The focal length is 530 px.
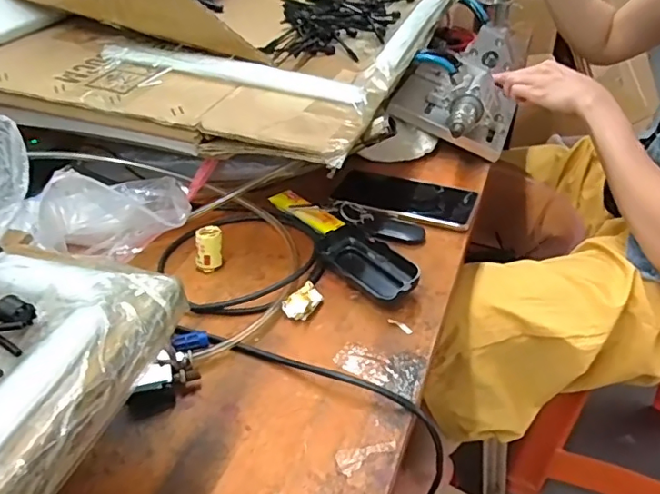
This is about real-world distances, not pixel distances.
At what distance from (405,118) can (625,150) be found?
0.27 meters

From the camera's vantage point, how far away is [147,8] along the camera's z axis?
629 mm

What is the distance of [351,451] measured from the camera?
377mm

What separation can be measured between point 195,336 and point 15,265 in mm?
161

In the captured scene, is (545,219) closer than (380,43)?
No

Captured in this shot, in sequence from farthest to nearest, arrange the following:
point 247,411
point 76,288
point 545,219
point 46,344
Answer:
point 545,219 > point 247,411 > point 76,288 > point 46,344

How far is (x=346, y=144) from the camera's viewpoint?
19.47 inches

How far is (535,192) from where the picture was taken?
38.53 inches

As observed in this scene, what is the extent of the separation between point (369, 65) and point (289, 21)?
15.0 centimetres

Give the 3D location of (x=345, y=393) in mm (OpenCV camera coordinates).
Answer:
(12, 115, 419)

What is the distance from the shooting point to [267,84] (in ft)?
1.91

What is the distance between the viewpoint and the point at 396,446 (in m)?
0.38

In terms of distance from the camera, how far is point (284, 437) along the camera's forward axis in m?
0.39

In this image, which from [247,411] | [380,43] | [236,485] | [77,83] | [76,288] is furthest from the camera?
[380,43]

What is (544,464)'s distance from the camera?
1.00 m

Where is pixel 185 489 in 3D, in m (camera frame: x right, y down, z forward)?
(-0.098, 0.165, 0.361)

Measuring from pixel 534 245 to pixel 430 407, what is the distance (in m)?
0.44

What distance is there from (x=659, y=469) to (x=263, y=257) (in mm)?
1072

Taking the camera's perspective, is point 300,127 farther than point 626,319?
No

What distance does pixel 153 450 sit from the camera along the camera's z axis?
1.271ft

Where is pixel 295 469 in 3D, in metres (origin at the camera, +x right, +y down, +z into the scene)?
(-0.024, 0.154, 0.369)

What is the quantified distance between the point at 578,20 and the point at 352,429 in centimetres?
78.5

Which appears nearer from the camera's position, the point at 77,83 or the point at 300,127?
the point at 300,127
